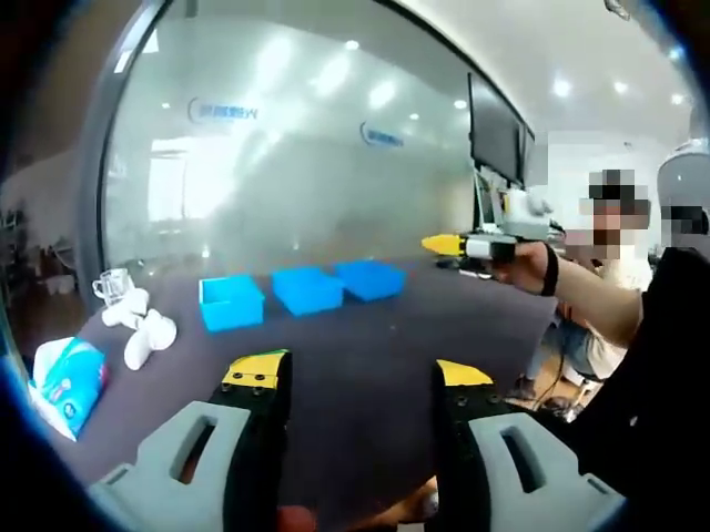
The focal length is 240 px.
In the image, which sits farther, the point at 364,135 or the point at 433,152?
the point at 433,152

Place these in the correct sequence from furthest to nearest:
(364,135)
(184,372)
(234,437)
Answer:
(364,135) > (184,372) > (234,437)

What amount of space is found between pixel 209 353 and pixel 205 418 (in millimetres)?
290

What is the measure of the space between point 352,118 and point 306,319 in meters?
0.761

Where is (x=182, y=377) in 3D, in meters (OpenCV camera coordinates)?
(-0.226, 0.153, 0.201)

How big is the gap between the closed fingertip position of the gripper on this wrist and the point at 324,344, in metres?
0.234

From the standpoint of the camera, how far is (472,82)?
0.629m

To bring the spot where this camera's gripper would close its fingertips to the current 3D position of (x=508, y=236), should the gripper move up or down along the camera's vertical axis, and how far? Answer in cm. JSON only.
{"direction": "up", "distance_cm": 7.6}

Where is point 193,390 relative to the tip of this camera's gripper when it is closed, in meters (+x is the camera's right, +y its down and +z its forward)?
(-0.194, 0.107, 0.062)

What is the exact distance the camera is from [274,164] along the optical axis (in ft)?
2.206

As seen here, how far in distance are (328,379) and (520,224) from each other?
1.014ft

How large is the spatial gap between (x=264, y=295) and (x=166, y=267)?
349 millimetres

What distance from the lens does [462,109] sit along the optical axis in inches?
48.79

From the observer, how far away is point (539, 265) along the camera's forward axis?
24.8 centimetres

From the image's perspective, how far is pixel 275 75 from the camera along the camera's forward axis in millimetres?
586

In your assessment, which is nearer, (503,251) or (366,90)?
(503,251)

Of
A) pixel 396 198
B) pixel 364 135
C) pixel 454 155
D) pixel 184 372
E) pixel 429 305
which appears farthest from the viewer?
pixel 454 155

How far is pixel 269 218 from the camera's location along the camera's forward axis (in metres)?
0.699

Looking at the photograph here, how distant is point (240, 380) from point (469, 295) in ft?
1.894

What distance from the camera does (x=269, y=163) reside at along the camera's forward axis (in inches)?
26.01

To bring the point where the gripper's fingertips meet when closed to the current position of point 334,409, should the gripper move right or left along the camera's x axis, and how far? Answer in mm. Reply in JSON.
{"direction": "left", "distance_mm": 26}

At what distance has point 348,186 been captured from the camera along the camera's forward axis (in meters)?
0.857

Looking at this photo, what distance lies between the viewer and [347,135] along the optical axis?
0.808 m

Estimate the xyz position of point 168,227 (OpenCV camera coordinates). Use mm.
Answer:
(-560, -81, 504)

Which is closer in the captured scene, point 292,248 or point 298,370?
point 298,370

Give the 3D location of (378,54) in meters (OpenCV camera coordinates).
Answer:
(0.076, -0.940, 0.801)

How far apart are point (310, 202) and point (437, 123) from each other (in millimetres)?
873
